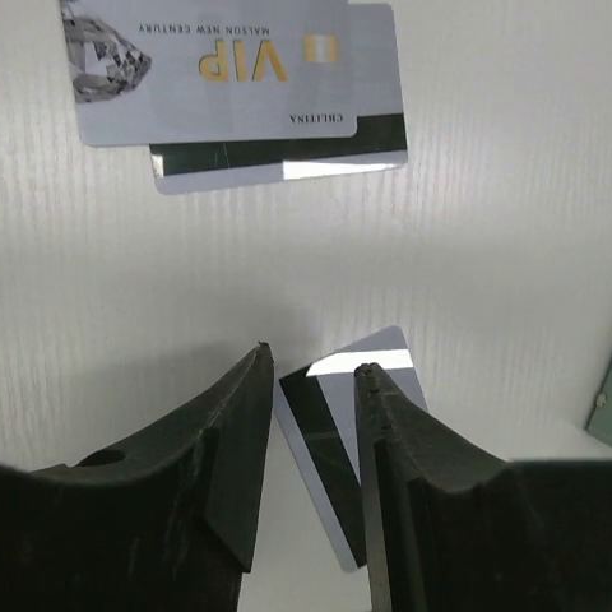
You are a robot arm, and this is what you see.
Say whether the VIP card located at x=165, y=70 is less than 6 centimetres from the pincer tips.
No
